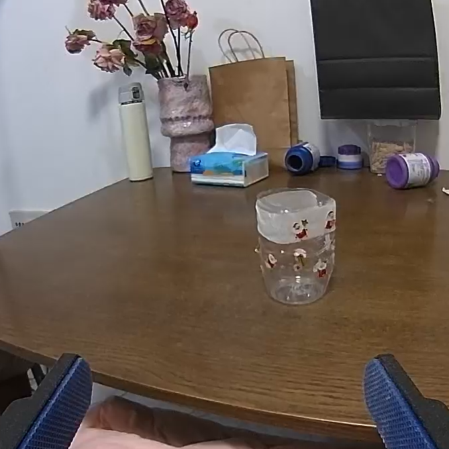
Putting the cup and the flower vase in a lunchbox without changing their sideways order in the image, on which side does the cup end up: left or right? Right.
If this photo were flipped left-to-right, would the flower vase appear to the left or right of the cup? Right.
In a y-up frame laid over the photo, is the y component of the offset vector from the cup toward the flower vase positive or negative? Positive.
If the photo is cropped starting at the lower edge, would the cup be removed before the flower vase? Yes.
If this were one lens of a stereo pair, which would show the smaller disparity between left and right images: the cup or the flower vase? The flower vase.
